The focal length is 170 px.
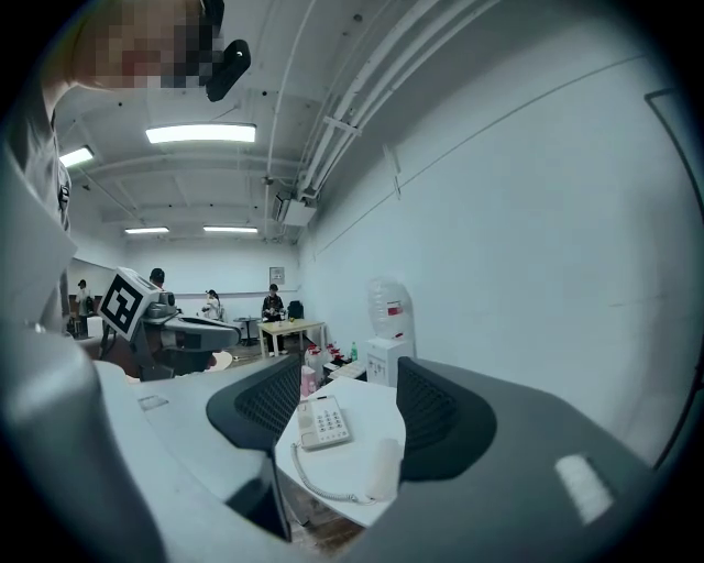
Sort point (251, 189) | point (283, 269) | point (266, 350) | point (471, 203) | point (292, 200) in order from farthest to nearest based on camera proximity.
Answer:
point (283, 269)
point (266, 350)
point (251, 189)
point (292, 200)
point (471, 203)

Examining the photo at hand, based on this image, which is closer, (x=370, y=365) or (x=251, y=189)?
(x=370, y=365)

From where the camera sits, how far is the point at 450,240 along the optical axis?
967 millimetres

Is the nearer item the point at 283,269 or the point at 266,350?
the point at 266,350

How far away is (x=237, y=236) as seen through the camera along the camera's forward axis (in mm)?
4416

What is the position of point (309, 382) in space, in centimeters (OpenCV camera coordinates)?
(-35.9, 95.4, 135.5)

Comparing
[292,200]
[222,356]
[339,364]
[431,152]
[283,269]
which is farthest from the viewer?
[283,269]

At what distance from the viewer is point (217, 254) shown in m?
4.183

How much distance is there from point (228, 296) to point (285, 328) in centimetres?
300.7

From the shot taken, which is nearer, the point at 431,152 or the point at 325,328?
the point at 431,152

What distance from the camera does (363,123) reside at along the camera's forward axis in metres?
1.168

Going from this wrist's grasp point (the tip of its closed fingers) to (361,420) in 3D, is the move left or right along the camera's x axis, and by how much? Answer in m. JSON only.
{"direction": "right", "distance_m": 0.054}

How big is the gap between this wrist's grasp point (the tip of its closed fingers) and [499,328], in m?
1.034

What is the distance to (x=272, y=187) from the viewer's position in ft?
9.395

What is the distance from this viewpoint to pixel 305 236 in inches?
171.28

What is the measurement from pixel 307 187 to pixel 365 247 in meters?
1.226

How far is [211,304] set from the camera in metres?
3.701

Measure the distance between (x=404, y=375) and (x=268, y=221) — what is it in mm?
4699

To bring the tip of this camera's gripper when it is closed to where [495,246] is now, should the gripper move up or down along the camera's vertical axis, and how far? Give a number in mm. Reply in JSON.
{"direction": "up", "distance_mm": 220}

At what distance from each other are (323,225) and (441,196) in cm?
241.8

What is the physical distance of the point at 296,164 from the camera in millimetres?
2357

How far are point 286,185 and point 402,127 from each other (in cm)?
209.3

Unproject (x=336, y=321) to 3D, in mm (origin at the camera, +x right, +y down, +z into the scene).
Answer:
(-213, 720, 2676)

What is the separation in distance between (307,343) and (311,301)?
47.10 inches

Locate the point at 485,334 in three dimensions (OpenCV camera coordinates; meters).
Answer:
(0.780, 0.326, 0.765)

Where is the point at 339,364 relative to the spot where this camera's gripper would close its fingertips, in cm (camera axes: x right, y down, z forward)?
(-9.6, 86.9, 154.1)

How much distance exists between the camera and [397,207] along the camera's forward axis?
137.9 cm
